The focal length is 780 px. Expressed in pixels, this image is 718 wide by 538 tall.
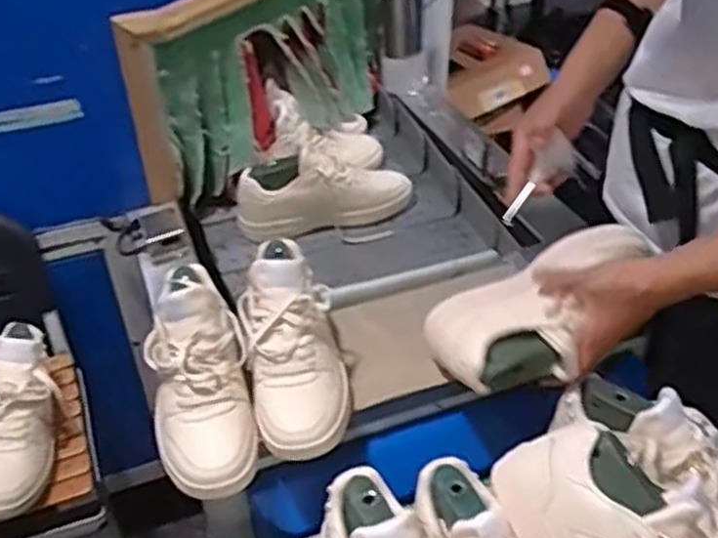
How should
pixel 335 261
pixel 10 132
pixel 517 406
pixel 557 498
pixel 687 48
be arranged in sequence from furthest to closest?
1. pixel 335 261
2. pixel 10 132
3. pixel 517 406
4. pixel 687 48
5. pixel 557 498

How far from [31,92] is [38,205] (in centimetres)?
23.2

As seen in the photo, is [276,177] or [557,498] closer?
[557,498]

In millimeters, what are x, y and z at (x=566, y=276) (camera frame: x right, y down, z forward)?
(208, 8, 789)

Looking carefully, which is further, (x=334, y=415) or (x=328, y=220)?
(x=328, y=220)

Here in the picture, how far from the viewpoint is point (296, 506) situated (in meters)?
0.838

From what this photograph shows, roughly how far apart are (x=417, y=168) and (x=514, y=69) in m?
0.766

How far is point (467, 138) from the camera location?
1.218m

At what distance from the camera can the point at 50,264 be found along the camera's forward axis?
1.178 metres

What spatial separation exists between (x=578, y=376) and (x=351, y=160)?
57.0 cm

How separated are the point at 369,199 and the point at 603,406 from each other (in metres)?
0.510

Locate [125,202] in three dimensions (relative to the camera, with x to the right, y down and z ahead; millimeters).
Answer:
(-377, -107, 1263)

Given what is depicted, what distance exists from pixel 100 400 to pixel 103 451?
127 mm

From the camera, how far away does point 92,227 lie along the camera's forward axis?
1.182 m

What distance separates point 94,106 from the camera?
1109 millimetres

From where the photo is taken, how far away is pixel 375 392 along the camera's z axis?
0.933 meters

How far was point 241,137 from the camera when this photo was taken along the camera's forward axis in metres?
1.199

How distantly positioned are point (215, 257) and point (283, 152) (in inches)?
7.74

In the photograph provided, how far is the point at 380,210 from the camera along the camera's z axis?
120.2cm

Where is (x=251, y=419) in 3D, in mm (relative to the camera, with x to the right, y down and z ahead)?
(-107, 150, 780)

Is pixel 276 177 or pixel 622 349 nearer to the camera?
pixel 622 349

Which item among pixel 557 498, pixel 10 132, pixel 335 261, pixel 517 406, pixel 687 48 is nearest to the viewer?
pixel 557 498

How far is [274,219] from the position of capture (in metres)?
1.165
